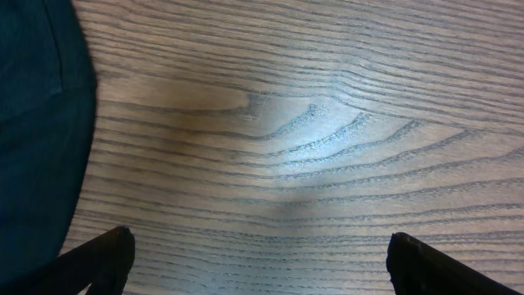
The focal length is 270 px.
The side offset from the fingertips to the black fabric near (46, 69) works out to 0.116 m to the left.
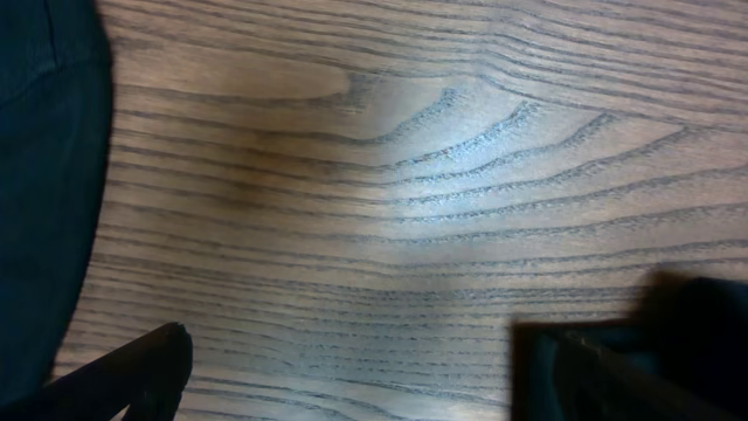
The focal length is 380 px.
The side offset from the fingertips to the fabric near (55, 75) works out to 0.110 m to the left.
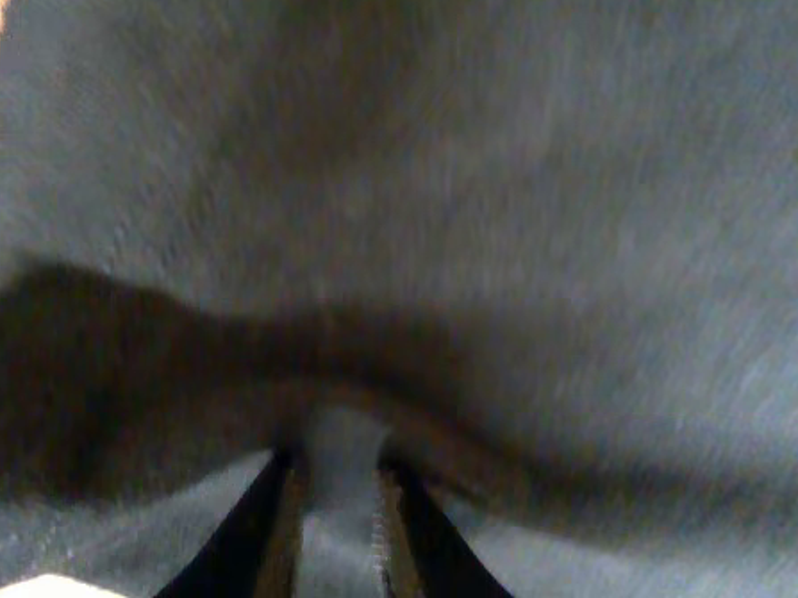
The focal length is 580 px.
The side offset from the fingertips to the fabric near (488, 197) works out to 0.020 m to the right.
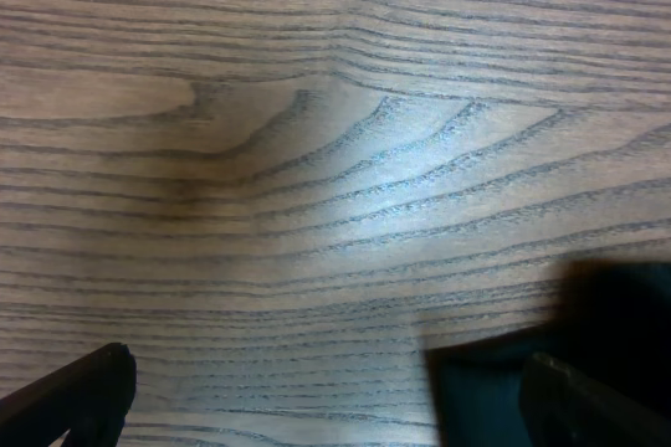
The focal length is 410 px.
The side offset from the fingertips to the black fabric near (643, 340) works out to 0.123 m to the right.
